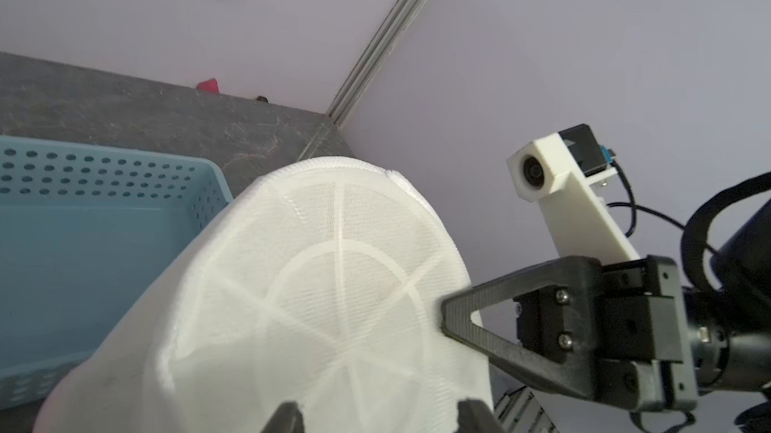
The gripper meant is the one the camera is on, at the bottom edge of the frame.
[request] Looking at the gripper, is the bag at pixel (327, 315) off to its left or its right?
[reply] left
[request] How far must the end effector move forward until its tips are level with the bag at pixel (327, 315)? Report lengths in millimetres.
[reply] 57
